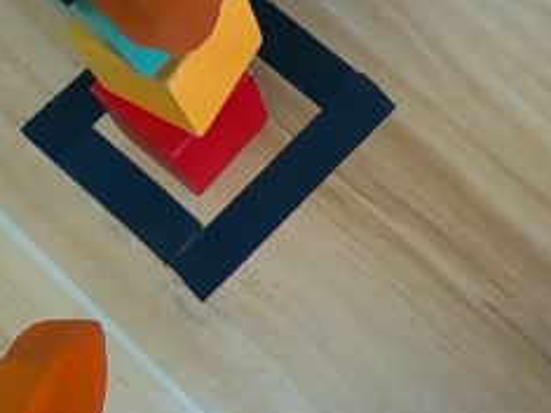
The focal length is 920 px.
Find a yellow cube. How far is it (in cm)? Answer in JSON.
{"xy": [191, 90], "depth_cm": 27.9}
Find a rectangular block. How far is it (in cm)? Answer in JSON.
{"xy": [198, 160], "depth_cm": 32.5}
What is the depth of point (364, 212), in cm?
33.6
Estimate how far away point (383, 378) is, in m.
0.322
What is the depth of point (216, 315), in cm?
33.2
